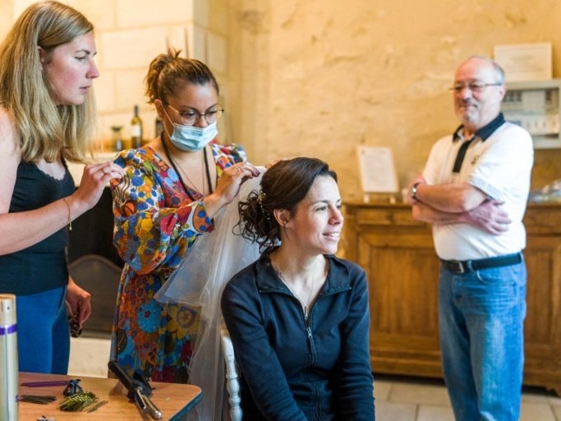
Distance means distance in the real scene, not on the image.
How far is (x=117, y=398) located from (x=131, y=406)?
0.06 meters

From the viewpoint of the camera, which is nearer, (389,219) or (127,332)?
(127,332)

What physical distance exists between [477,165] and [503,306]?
0.55 metres

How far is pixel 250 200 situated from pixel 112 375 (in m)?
0.63

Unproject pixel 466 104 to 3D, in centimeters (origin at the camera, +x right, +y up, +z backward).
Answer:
(77, 43, -270)

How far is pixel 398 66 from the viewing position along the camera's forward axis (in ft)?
13.5

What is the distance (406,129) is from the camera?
4.14m

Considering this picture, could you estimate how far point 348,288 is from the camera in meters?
1.76

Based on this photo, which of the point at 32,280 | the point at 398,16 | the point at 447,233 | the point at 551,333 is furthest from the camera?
the point at 398,16

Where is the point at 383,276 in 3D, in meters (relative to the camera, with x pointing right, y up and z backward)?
(0.58, -0.37, -3.70)

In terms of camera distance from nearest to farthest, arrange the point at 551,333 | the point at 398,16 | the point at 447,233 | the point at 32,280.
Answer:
1. the point at 32,280
2. the point at 447,233
3. the point at 551,333
4. the point at 398,16

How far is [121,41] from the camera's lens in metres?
4.08

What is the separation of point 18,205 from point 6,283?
186mm

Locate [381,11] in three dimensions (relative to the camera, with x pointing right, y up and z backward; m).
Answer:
(0.64, 1.26, -4.13)

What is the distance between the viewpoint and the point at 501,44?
3.92 meters

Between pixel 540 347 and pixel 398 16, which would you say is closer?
pixel 540 347

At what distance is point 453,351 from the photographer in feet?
8.86

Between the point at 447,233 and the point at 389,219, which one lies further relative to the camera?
the point at 389,219

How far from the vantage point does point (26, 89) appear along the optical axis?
1530 mm

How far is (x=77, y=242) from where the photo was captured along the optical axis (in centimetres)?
423

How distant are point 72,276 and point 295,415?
2988 millimetres

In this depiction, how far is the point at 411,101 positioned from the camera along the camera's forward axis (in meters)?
4.11

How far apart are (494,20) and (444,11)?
0.30 metres
